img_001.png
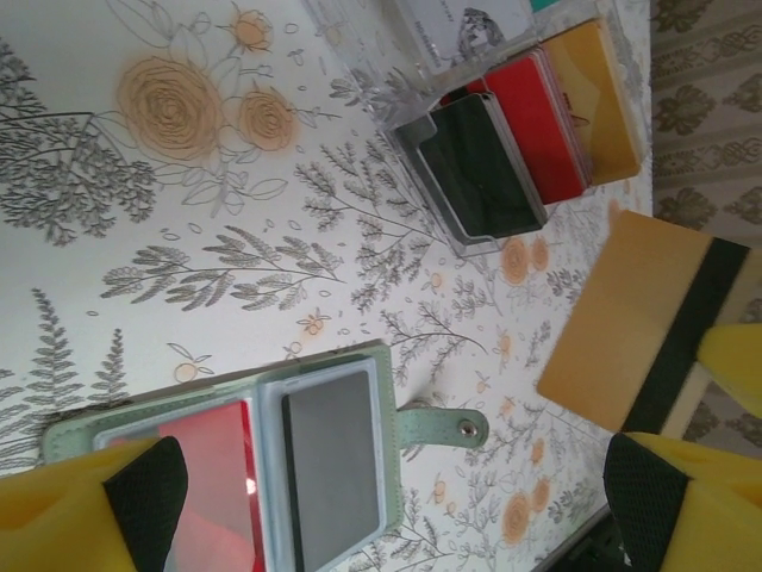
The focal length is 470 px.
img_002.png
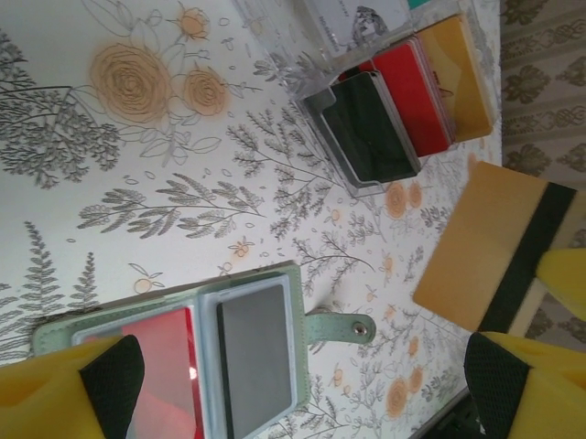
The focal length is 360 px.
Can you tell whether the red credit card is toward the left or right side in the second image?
right
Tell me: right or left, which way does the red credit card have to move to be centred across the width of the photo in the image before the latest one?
left
